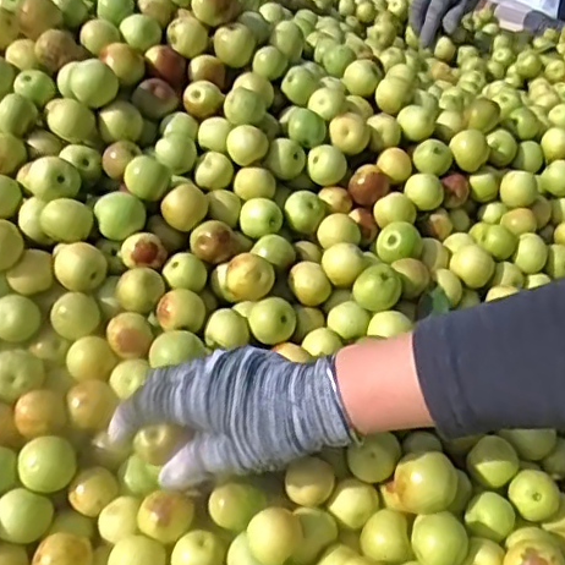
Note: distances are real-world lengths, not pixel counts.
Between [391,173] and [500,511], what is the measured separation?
29.4 centimetres

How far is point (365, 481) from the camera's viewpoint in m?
0.44

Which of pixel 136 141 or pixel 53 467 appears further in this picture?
pixel 136 141

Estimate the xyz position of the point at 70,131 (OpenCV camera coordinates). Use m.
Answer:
(-0.158, -0.114, 0.551)

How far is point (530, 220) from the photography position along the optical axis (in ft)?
1.91

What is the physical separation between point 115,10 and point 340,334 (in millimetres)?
335

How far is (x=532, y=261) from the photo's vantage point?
1.862 feet

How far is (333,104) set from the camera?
59.1 cm

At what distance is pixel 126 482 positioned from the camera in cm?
47.4

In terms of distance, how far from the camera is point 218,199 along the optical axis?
21.74 inches

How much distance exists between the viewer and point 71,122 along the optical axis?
0.55 meters

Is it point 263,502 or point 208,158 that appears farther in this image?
point 208,158

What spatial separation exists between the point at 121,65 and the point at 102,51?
0.02m

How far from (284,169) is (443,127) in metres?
0.15

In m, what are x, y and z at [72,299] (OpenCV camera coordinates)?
(-0.144, 0.012, 0.504)

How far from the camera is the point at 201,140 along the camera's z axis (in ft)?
1.90

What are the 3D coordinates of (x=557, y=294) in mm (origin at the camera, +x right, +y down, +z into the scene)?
(141, 6, 343)

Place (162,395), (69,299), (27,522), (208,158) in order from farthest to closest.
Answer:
(208,158)
(69,299)
(27,522)
(162,395)

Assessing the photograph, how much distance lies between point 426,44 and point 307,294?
58.9cm

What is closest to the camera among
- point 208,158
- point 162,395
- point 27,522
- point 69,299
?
point 162,395

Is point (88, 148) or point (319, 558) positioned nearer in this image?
point (319, 558)

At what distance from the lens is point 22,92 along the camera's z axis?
576mm

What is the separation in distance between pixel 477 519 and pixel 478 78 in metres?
0.63
